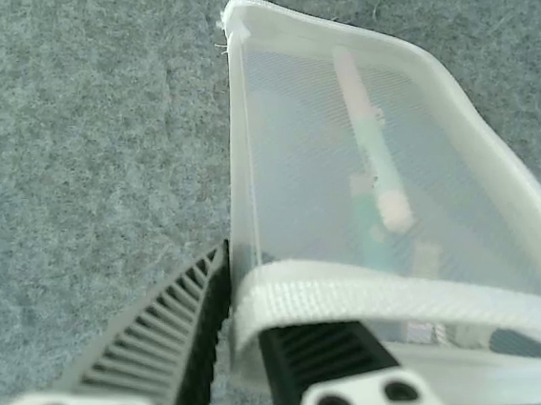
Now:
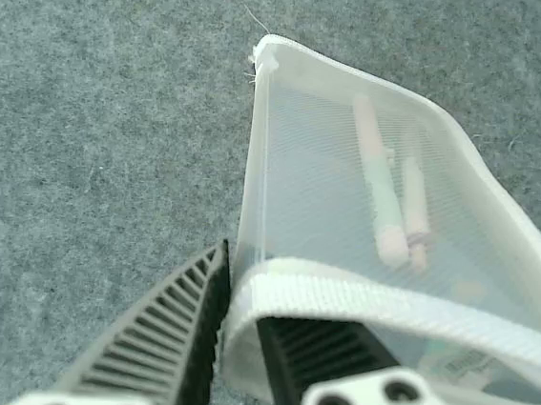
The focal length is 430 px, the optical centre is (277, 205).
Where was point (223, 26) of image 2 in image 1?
[26, 11]
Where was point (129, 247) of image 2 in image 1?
[24, 267]
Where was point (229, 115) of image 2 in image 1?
[69, 99]
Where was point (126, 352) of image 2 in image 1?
on the gripper
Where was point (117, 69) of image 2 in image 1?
out of view
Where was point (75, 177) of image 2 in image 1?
out of view
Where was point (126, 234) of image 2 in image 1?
[16, 256]
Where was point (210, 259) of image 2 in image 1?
on the gripper
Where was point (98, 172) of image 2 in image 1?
out of view
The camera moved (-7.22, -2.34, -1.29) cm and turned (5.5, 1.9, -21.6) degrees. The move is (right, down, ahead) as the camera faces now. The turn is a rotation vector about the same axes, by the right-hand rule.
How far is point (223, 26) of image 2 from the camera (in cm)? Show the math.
In image 1: (26, 11)
Lens distortion: small
Corrected for the turn = (26, 11) rotated by (-5.5, -1.9, 21.6) degrees = (99, -22)
Shift in x = 99 - 223 = -124 px
Pixels from centre = 99 - 277 = -178 px
Depth = (focal length * move right - pixels from centre * move ahead) / shift = (430 * (-7.22) - (-178) * (-1.29)) / (-124) = (-3104.6 - 229.62) / (-124) = -3334.22 / (-124) = 26.9 cm
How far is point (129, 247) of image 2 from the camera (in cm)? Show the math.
In image 1: (24, 267)
Lens distortion: small
Corrected for the turn = (24, 267) rotated by (-5.5, -1.9, 21.6) degrees = (-10, 207)
Shift in x = -10 - 129 = -139 px
Pixels from centre = -10 - 277 = -287 px
Depth = (focal length * move right - pixels from centre * move ahead) / shift = (430 * (-7.22) - (-287) * (-1.29)) / (-139) = (-3104.6 - 370.23) / (-139) = -3474.83 / (-139) = 25.0 cm
